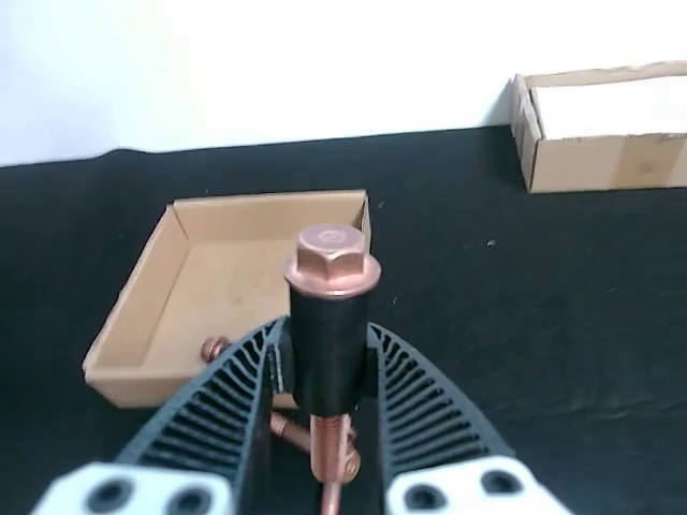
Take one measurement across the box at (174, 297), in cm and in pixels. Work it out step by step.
Real size ≈ 18.9 cm
Endpoints: (83, 364), (319, 192)
Size in pixels = sqrt((319 - 83)^2 + (364 - 192)^2) = 292 px
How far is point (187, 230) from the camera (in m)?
0.392
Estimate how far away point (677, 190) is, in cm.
35.8
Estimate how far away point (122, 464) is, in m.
0.078
